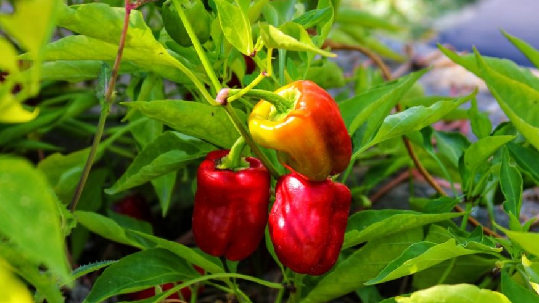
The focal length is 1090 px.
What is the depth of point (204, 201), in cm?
90.6
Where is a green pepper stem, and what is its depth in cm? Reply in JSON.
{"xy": [251, 141], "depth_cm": 85.2}
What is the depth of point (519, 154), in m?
1.000
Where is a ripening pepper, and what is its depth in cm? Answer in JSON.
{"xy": [230, 207], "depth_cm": 88.7}
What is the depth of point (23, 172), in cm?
63.5
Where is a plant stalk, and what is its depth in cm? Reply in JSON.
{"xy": [106, 105], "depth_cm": 84.2}
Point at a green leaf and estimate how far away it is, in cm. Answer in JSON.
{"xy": [108, 38], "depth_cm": 79.0}
